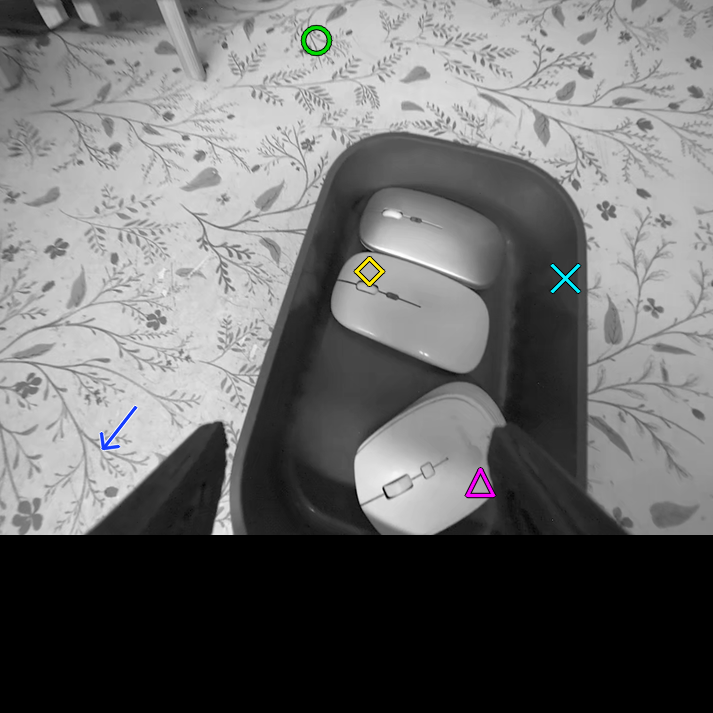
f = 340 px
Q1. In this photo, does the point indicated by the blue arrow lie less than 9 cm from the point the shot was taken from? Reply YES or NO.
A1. NO

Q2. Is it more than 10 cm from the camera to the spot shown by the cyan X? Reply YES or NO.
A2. YES

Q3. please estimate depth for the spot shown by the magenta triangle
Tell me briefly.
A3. Its depth is about 18.9 cm.

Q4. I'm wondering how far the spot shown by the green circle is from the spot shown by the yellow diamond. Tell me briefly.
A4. Best guess: 25.7 cm.

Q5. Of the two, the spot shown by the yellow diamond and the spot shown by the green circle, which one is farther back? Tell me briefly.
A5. The farther one is the spot shown by the green circle.

